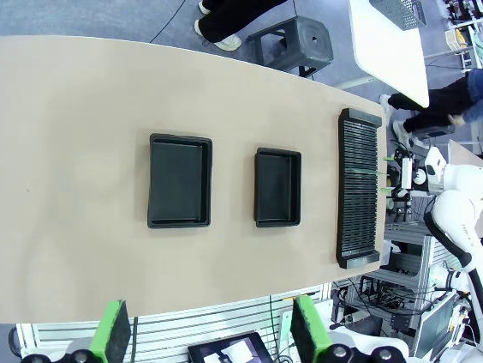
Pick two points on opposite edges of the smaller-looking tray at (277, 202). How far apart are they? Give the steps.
True size ≈ 18.8 cm
Edge pixels: (277, 226), (278, 150)
Size in pixels = √((278 - 277)² + (226 - 150)²) = 76 px
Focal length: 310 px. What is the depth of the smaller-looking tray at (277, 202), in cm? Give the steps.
Depth = focal length × true size / size in pixels = 310 × 18.8 / 76 = 76.7 cm
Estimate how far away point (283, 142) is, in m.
0.770
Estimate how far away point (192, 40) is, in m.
1.514
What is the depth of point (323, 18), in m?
1.919
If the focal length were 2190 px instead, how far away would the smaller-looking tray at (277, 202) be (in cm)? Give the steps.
Depth = focal length × true size / size in pixels = 2190 × 18.8 / 76 = 541.7 cm
